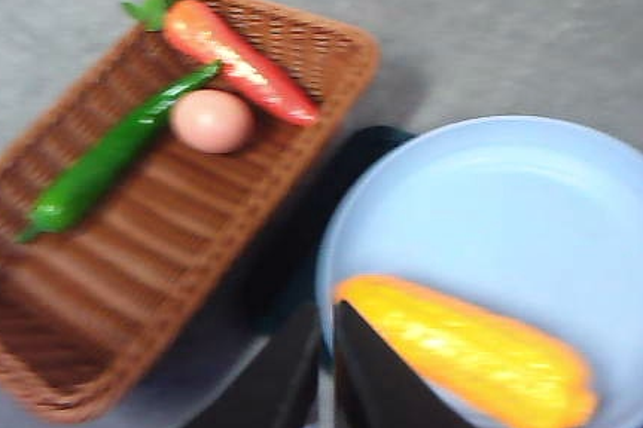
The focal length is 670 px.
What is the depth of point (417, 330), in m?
0.33
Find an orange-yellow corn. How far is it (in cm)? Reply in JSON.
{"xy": [468, 357], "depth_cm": 31.9}
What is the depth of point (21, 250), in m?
0.47
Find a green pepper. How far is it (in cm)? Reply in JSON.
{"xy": [110, 164], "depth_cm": 46.8}
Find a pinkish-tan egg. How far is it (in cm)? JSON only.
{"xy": [210, 121], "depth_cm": 45.7}
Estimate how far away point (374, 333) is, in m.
0.10
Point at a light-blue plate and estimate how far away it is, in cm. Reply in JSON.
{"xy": [535, 208], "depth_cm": 40.3}
